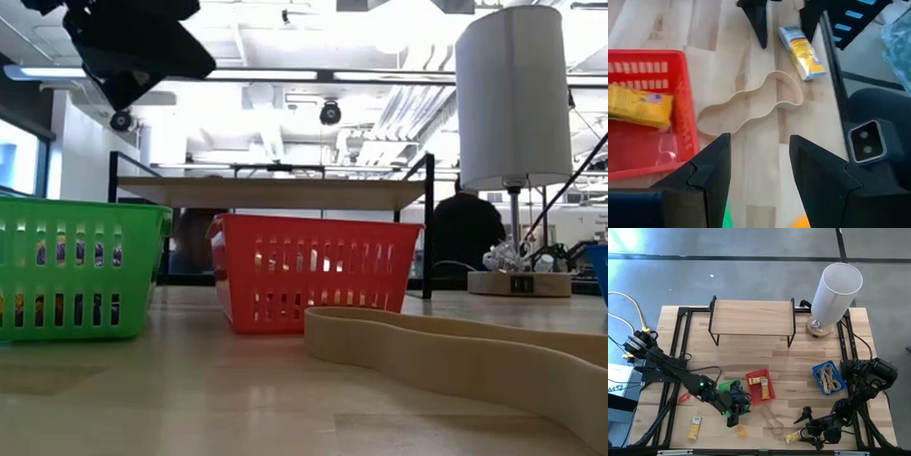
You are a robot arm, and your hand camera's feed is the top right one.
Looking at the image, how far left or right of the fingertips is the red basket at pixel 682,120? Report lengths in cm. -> 6.5 centimeters to the left
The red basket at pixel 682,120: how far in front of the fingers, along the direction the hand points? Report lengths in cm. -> Approximately 9.2 centimeters
